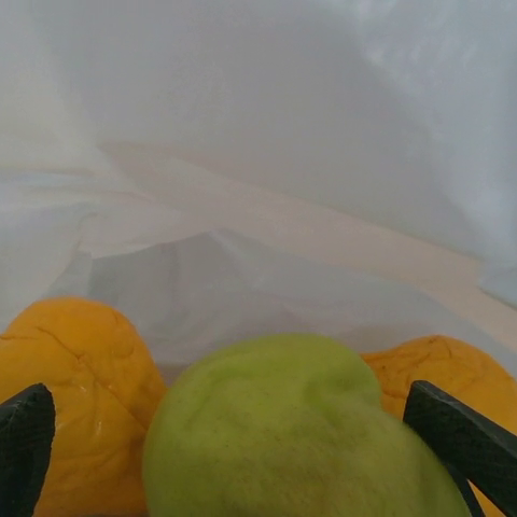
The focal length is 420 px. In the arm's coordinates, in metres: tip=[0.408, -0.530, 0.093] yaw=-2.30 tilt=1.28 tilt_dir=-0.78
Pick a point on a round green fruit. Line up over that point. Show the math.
Round green fruit: pixel (299, 432)
Spot straight below the gripper: (228, 405)
Error right in the picture ≈ 0.012 m
Error up in the picture ≈ -0.011 m
Picture right, in the arm's axes = (cos(yaw), sin(yaw)) = (cos(-2.30), sin(-2.30)) = (-0.666, -0.746)
Picture up, in the arm's axes = (-sin(yaw), cos(yaw)) = (0.746, -0.666)
Move = error right × picture right + error up × picture up = 0.012 × (-0.666, -0.746) + (-0.011) × (0.746, -0.666) = (-0.016, -0.002) m
Target = tip + move = (0.408, -0.530) + (-0.016, -0.002) = (0.392, -0.532) m
Distance to move = √((-0.016)² + (-0.002)²) = 0.016 m
Lined up to begin with (within 0.02 m)? 0.016 < 0.02, so yes
